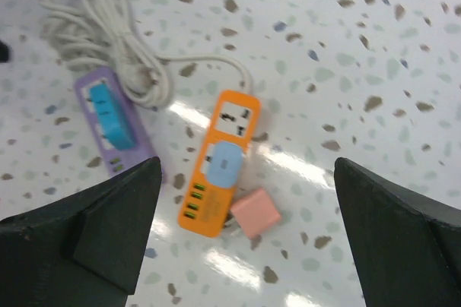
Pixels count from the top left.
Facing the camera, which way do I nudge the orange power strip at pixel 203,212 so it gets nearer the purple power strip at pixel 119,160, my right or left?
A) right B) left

A

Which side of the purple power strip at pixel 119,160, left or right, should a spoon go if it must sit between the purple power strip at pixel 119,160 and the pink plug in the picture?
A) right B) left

A

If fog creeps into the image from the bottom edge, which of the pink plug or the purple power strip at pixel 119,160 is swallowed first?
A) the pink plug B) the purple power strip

A

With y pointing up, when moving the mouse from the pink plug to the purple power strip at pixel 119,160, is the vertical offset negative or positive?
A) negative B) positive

B

